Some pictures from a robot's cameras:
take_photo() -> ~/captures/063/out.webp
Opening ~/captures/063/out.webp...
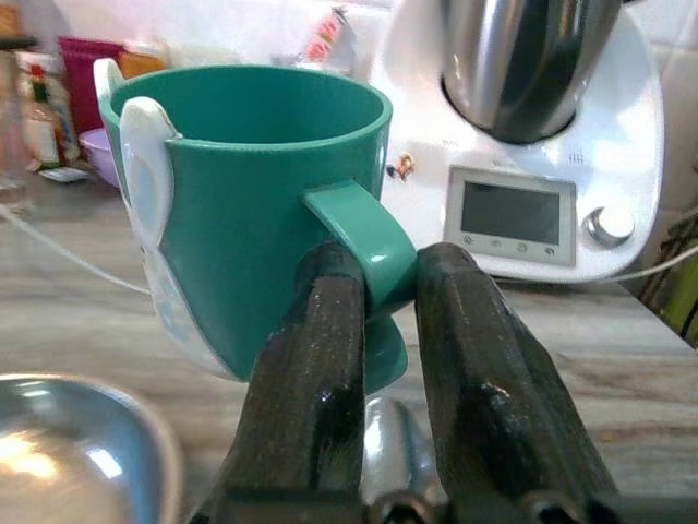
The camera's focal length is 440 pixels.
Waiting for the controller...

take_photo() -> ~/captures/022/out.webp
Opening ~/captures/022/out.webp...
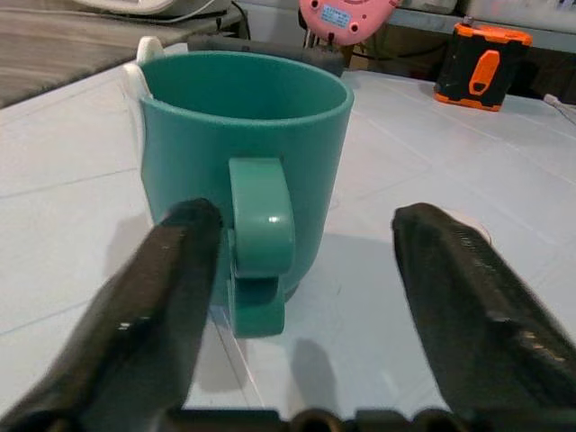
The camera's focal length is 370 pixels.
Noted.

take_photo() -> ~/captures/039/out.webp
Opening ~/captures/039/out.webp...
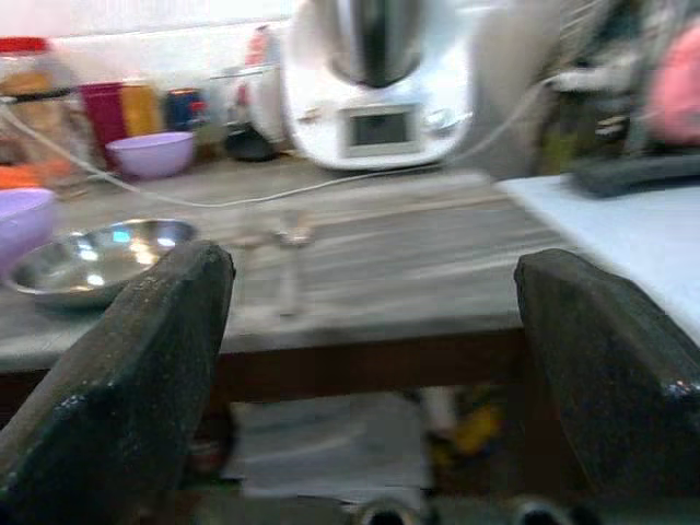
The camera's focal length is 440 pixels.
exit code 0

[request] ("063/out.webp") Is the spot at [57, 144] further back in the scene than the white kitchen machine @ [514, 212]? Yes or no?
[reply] yes
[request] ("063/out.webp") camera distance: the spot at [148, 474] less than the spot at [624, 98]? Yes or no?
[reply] yes
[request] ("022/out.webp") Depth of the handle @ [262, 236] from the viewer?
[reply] roughly 3.5 inches
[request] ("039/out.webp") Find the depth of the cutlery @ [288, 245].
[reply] roughly 18.3 inches
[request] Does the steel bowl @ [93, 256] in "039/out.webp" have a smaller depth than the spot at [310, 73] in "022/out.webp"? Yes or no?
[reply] no
